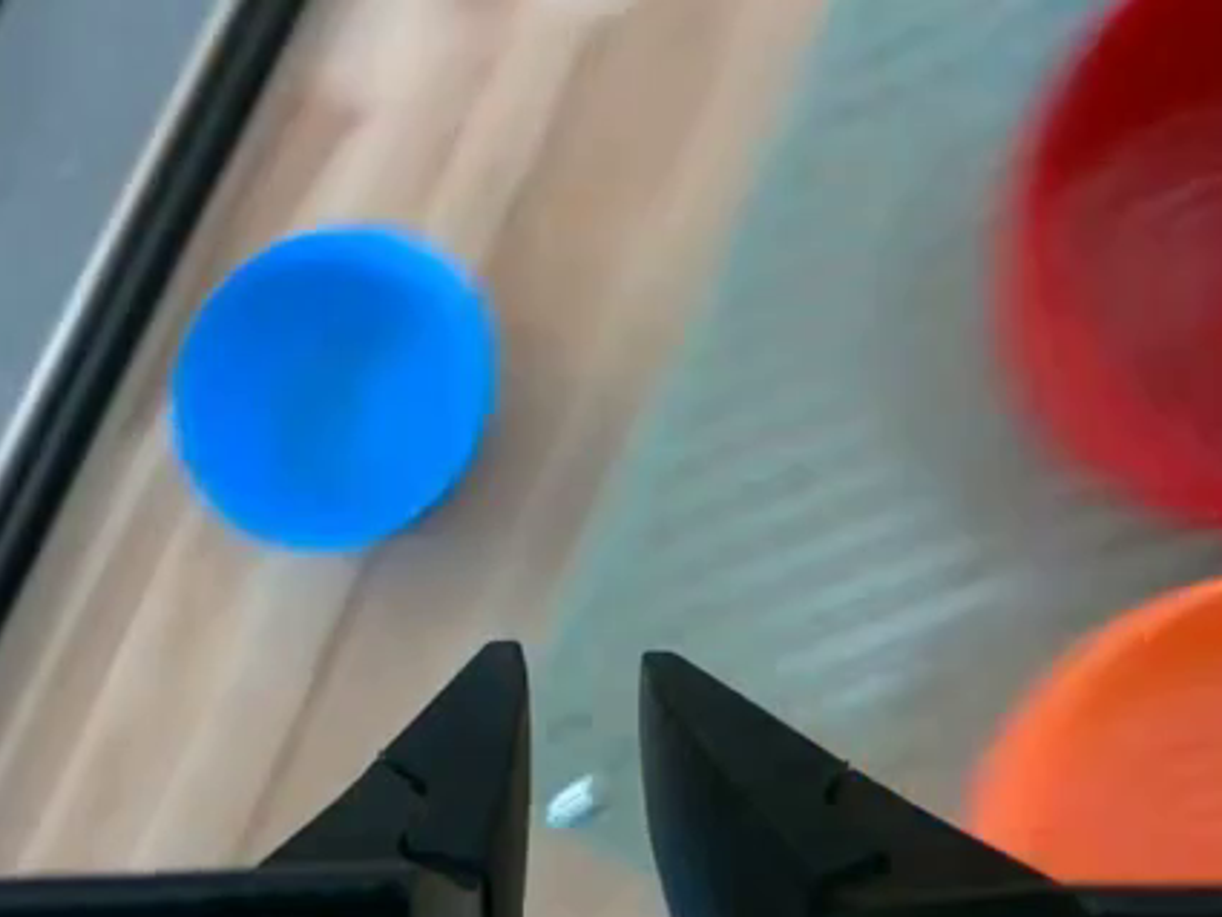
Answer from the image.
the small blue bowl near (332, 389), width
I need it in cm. 12.2
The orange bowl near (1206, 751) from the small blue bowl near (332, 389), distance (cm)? 31.0
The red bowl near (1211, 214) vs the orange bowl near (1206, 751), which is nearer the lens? orange bowl
